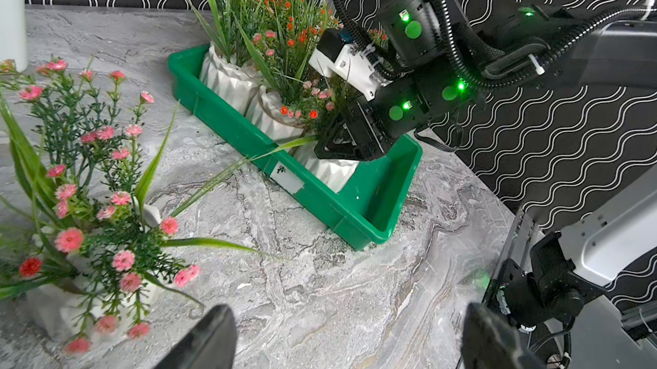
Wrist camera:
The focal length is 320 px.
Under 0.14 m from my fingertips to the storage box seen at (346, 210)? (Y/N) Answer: N
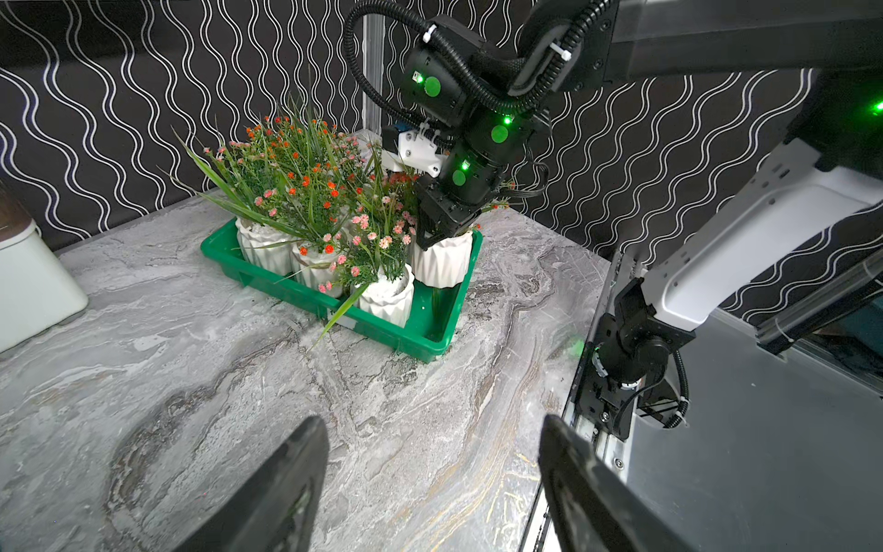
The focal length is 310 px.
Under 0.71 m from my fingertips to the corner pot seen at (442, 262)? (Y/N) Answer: Y
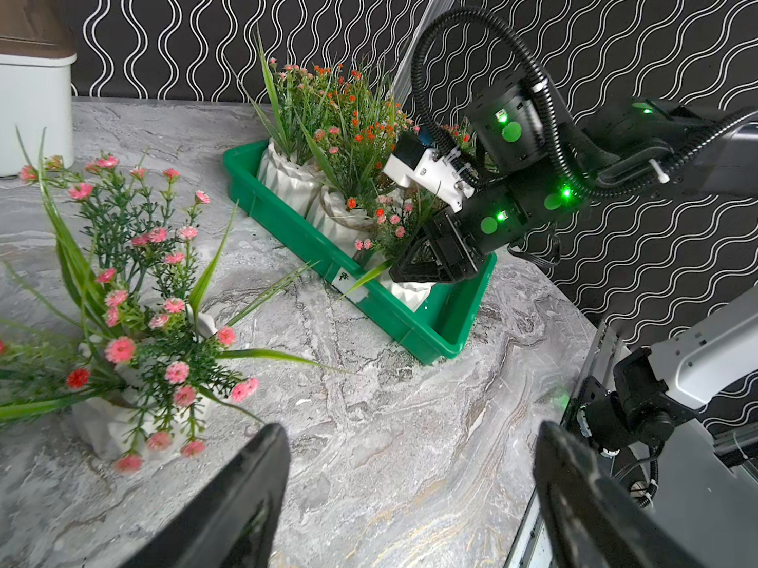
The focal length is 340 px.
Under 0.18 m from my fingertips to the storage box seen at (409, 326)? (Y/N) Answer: N
